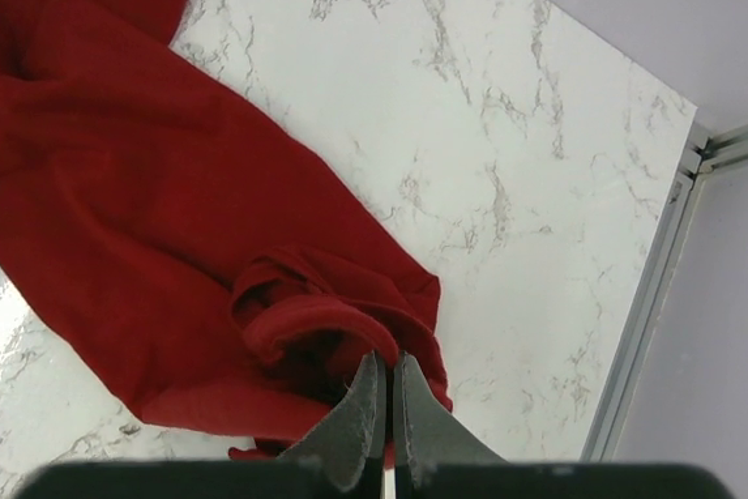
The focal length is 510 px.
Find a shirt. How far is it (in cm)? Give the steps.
Pixel: (153, 204)
Edges: (54, 331), (289, 136)
Size in pixels = sqrt((289 - 54)^2 + (331 - 136)^2) = 305 px
Real size: about 20.4 cm
Distance = focal length * real size / size in pixels = 510 * 20.4 / 305 = 34.1 cm
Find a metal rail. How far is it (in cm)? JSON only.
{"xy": [649, 295], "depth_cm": 50.4}
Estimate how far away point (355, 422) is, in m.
0.095
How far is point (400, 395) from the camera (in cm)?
11.0
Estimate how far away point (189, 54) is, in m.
0.369
